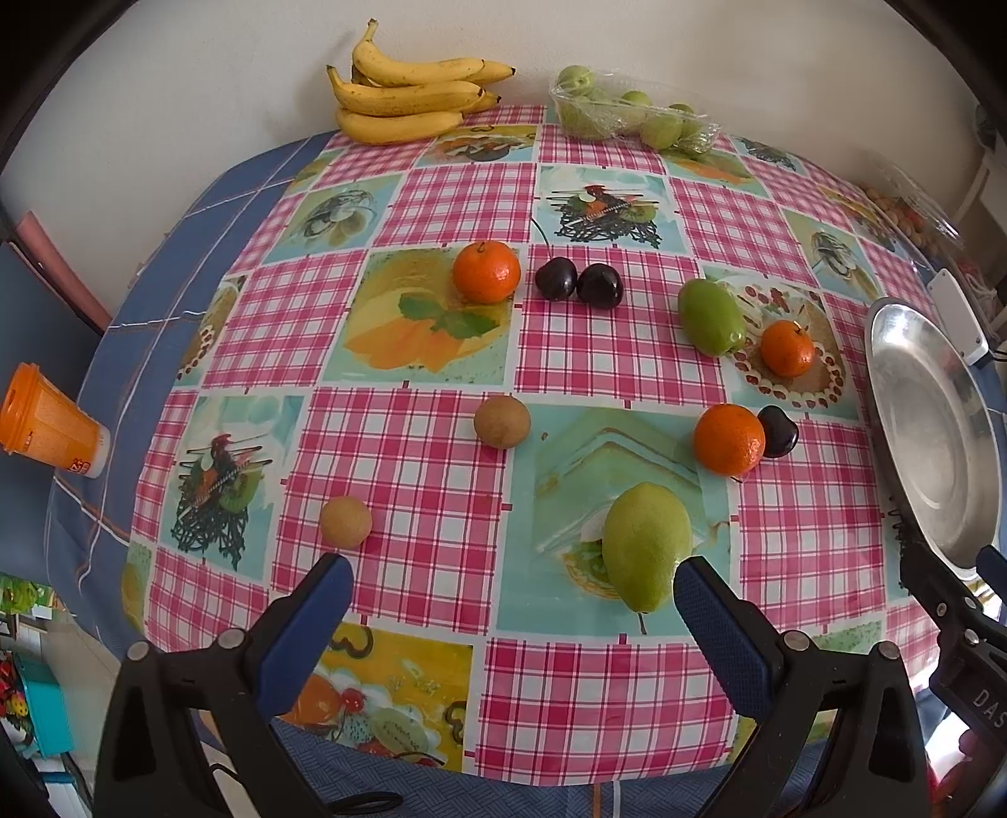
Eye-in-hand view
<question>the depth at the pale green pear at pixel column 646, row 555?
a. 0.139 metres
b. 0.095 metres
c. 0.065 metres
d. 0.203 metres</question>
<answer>a</answer>
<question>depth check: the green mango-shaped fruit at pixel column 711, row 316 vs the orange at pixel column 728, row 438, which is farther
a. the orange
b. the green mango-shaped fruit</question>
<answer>b</answer>
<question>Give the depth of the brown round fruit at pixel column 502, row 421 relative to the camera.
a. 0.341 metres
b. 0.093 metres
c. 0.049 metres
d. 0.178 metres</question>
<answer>d</answer>
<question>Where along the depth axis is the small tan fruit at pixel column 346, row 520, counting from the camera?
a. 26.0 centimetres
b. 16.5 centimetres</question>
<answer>b</answer>
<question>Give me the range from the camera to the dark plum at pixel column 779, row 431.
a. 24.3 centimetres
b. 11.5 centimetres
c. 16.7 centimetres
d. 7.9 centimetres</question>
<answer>c</answer>
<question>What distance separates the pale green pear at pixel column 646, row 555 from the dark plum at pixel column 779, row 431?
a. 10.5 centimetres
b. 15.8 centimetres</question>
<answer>a</answer>
